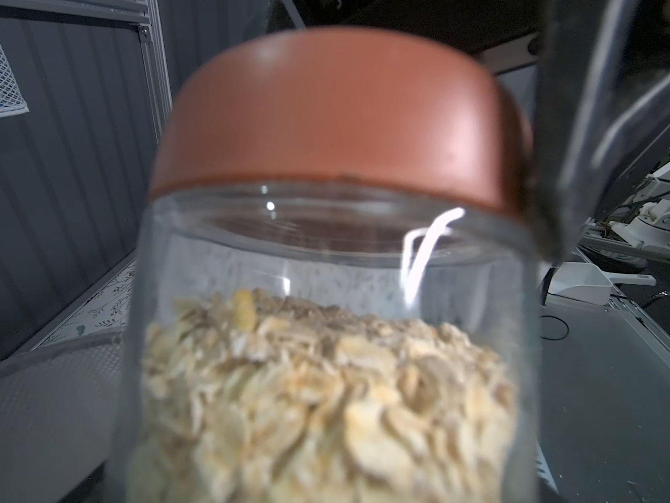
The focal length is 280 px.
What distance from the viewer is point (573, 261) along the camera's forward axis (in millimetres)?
950

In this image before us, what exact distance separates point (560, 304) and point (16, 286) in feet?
3.830

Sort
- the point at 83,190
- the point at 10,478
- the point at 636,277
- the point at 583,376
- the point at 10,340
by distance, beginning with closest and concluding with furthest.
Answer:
the point at 10,478, the point at 10,340, the point at 83,190, the point at 583,376, the point at 636,277

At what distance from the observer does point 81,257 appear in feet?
1.705

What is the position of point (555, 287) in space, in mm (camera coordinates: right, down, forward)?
(583, 89, 812)

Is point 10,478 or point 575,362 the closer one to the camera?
point 10,478

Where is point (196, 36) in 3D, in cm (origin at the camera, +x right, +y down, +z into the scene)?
(-30.5, -44.0, 58.8)

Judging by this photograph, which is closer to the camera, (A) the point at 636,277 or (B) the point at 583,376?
(B) the point at 583,376

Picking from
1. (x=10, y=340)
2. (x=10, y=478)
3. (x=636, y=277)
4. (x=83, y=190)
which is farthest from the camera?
(x=636, y=277)

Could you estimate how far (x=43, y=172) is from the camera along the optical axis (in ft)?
1.381

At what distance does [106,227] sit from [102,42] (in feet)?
1.090

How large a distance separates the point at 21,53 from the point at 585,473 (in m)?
1.021

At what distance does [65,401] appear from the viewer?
0.531 feet

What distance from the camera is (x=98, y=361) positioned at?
0.167m

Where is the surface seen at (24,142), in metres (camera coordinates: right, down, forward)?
(-0.478, -0.157, 0.388)

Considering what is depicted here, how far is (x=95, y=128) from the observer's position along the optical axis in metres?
0.500

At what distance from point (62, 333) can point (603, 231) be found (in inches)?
66.93

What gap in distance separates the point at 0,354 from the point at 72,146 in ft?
1.132

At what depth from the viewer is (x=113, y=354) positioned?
0.171 metres

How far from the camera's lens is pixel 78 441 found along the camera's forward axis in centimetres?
17.5

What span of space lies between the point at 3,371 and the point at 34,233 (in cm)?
42.8

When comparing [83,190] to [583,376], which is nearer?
[83,190]

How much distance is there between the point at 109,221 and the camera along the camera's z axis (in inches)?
22.58
